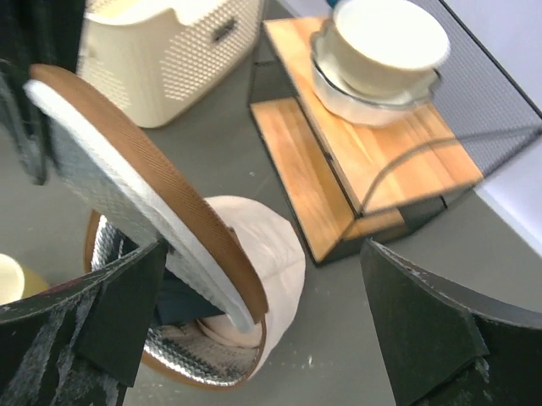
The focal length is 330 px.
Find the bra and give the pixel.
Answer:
(190, 298)

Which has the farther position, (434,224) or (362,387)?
(434,224)

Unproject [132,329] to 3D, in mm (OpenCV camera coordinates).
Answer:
(-48, 43, 114)

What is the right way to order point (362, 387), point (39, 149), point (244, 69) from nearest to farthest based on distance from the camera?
point (39, 149)
point (362, 387)
point (244, 69)

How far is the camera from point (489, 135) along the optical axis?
1.114 feet

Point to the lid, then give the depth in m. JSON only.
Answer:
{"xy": [144, 178], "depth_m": 0.114}

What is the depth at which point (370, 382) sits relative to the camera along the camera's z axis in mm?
399

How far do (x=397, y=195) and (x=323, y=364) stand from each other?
22.6 centimetres

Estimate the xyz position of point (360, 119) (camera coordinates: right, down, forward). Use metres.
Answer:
(0.094, -0.091, 0.349)

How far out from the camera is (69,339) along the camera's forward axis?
7.9cm

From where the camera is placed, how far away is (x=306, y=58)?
400 mm

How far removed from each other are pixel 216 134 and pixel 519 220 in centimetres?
51.7

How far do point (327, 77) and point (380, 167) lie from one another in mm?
105

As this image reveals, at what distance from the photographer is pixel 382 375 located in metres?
0.404

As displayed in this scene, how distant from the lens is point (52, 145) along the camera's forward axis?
5.64 inches

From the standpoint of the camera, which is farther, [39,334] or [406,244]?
[406,244]

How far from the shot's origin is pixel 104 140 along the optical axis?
0.113 meters

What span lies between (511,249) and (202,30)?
1.864 feet

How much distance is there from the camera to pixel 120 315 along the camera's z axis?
105mm
